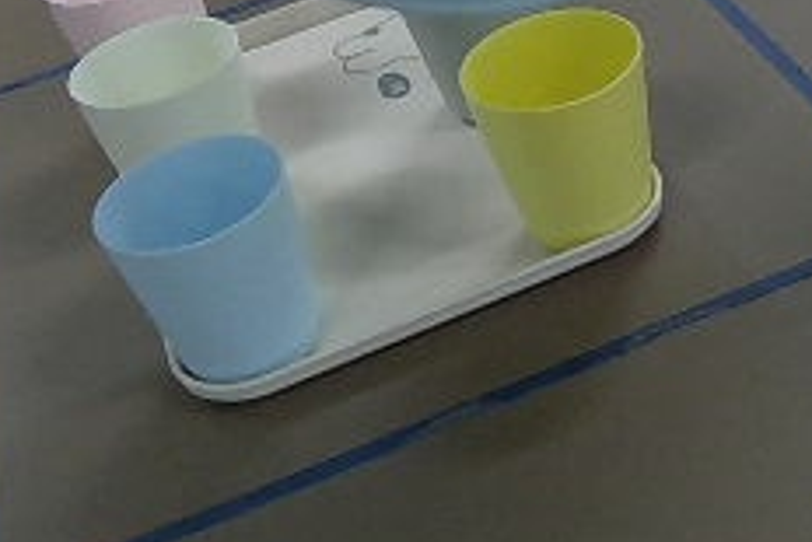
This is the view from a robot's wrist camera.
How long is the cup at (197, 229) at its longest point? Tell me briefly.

In real life, the cup at (197, 229) is about 9.8 cm long.

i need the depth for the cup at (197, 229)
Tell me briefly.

The depth of the cup at (197, 229) is 67.1 cm.

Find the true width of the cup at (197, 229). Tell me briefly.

The width across the cup at (197, 229) works out to 6.8 cm.

